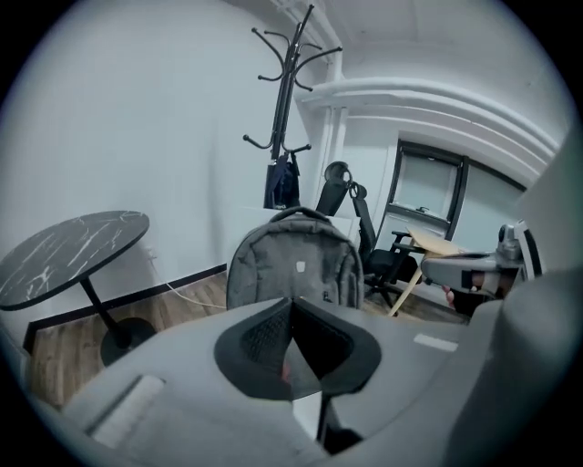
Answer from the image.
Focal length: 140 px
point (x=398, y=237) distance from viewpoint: 1.263 meters.
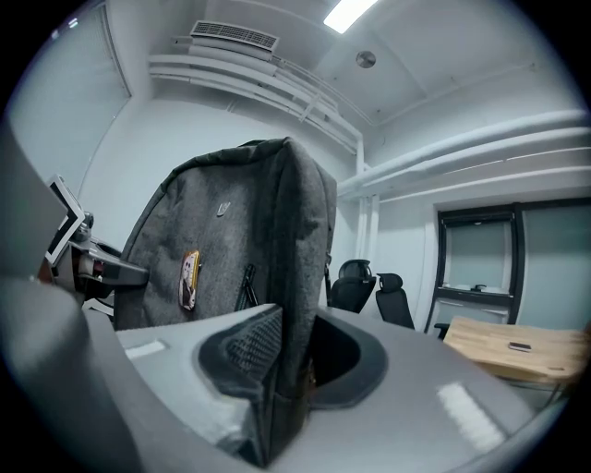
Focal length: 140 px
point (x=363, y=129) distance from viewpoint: 1.647 meters.
